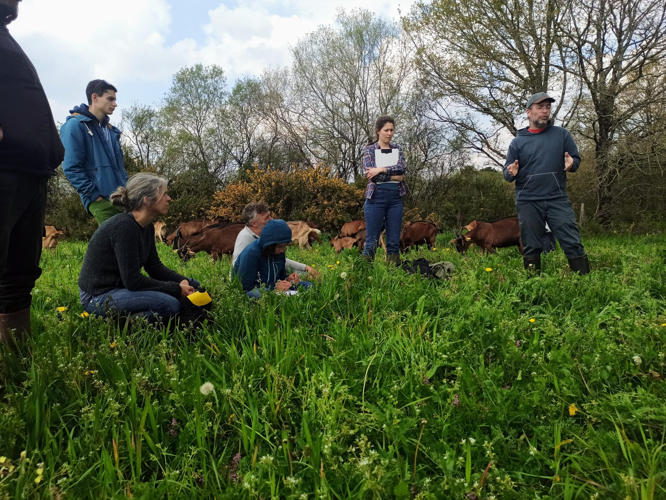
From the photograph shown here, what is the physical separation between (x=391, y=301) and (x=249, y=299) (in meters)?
1.21

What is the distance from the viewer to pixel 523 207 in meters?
5.05

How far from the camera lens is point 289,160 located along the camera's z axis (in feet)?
75.6

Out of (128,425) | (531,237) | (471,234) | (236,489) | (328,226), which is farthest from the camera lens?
(328,226)

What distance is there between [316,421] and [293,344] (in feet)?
2.26

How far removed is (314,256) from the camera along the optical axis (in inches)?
313

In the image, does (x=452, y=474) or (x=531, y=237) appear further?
(x=531, y=237)

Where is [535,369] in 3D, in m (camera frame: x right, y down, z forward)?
(1.17, 0.69, 2.32)

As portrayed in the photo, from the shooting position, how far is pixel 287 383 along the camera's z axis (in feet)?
7.18

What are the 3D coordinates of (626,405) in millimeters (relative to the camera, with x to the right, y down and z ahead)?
(1382, 732, 1890)

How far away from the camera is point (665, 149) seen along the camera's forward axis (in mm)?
11844

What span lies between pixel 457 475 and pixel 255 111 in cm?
2690

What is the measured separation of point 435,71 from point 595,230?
7.97 m

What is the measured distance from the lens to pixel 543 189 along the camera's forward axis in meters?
4.90

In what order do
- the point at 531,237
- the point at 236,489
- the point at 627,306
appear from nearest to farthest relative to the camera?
1. the point at 236,489
2. the point at 627,306
3. the point at 531,237

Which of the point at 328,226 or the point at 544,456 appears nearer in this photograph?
the point at 544,456

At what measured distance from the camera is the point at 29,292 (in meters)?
2.66

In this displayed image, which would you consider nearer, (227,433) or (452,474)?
(452,474)

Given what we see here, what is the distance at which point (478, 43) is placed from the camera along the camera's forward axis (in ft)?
44.5

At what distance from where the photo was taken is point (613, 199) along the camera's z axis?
1502 centimetres

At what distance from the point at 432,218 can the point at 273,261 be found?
11.5m

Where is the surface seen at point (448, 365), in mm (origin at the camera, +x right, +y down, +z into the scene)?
(704, 704, 2455)

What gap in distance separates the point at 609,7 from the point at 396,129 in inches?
343
